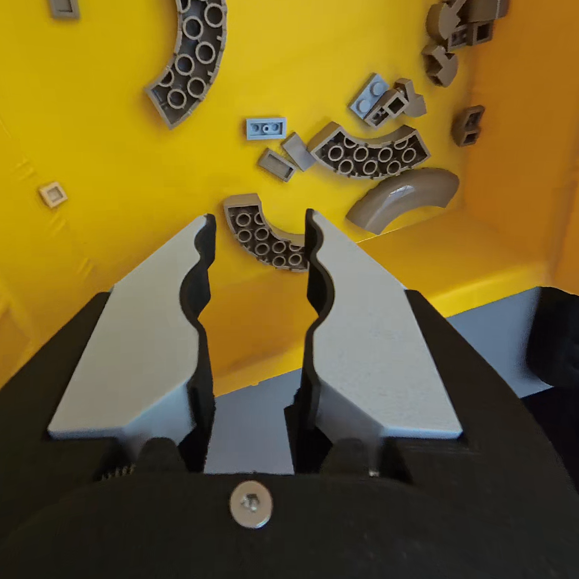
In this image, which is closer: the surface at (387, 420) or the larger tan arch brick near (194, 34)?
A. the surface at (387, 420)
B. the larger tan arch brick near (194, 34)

A. the surface at (387, 420)

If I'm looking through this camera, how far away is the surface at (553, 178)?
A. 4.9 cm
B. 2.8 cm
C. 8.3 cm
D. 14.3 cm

D. 14.3 cm

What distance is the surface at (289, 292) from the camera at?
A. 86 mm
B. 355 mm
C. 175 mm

C. 175 mm

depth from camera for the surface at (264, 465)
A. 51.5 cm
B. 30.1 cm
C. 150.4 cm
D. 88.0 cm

B. 30.1 cm

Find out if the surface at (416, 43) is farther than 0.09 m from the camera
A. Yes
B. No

A. Yes

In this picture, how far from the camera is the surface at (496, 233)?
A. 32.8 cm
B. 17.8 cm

B. 17.8 cm

